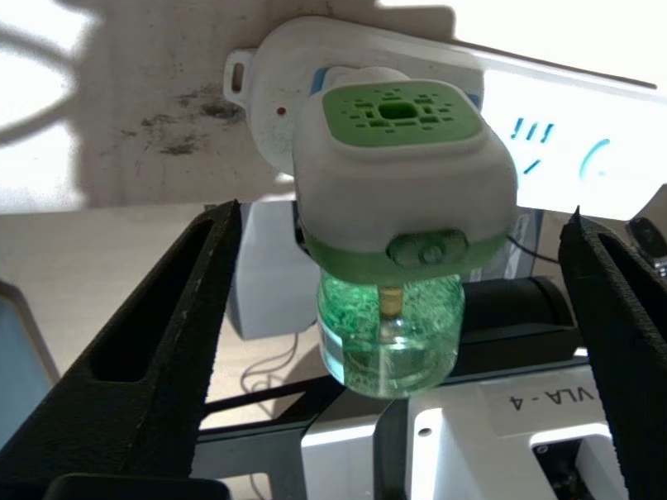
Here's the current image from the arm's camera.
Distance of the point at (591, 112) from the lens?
roughly 19.4 centimetres

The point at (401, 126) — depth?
roughly 12.4 centimetres

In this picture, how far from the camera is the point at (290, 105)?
roughly 17.5 centimetres

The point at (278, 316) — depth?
roughly 103.4 centimetres

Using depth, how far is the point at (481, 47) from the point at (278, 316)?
roughly 87.3 centimetres

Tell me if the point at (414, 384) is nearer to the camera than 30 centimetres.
yes

